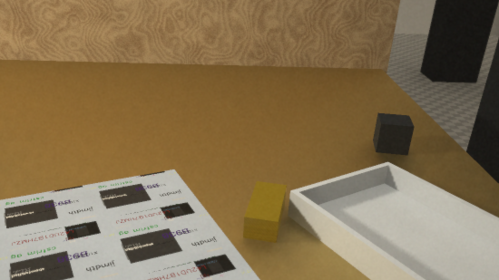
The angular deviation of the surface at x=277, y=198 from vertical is 89°.
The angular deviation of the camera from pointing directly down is 66°.
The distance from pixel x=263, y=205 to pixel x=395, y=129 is 25.3 centimeters.
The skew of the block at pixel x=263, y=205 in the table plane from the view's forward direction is 9°.
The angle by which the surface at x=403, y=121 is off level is 1°.
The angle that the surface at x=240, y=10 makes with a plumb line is 0°.
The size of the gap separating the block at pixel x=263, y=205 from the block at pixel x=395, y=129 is 19.3 centimeters.
